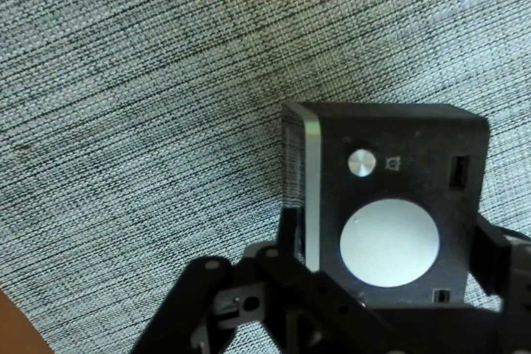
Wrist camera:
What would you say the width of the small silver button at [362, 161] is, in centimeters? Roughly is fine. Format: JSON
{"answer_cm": 1}

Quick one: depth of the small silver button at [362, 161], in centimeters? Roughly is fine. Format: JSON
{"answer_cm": 14}

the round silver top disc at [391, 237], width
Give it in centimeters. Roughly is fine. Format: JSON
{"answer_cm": 4}

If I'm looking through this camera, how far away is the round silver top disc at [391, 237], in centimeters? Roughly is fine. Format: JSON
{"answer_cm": 14}

